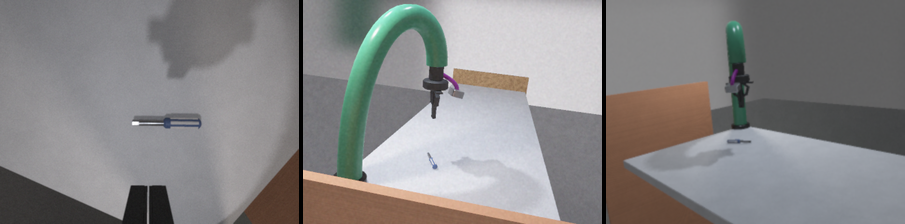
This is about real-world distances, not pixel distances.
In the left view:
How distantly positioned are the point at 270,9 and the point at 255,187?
275 mm

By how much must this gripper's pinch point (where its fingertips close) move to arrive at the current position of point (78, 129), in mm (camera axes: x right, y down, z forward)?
(-113, -19, 148)

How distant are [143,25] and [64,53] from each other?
4.65 inches

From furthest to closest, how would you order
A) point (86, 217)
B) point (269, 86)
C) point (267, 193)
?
point (86, 217), point (267, 193), point (269, 86)

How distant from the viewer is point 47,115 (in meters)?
0.23

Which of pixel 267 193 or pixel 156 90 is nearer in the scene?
pixel 156 90

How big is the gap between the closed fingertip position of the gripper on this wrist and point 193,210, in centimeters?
24.1

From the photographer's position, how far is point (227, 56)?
20.4cm

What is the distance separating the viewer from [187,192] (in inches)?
10.12

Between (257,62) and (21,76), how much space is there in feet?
1.12

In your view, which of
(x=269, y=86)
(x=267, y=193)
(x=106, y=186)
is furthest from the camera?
(x=267, y=193)

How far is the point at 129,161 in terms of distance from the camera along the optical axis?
24.4 cm

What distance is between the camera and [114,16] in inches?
7.63

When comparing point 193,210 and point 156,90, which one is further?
point 193,210

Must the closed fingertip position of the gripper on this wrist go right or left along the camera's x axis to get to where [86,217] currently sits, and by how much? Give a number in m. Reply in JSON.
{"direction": "left", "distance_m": 0.547}

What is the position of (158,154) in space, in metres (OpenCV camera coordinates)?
(0.015, 0.070, 0.240)

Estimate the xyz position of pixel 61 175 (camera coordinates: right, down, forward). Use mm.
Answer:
(-153, 111, 252)

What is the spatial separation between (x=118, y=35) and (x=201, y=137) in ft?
0.64

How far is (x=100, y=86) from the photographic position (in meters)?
0.22

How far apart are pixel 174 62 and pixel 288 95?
178 mm

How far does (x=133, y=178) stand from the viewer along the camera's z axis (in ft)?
0.82

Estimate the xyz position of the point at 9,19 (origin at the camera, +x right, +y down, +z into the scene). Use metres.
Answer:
(-0.190, -0.126, 0.196)

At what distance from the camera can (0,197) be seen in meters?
1.21

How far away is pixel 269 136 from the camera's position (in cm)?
23.1

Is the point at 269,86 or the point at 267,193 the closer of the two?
the point at 269,86

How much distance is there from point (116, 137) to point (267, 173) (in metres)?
0.26

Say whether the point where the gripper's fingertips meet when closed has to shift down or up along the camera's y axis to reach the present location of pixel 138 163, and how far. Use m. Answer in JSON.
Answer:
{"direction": "down", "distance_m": 0.039}
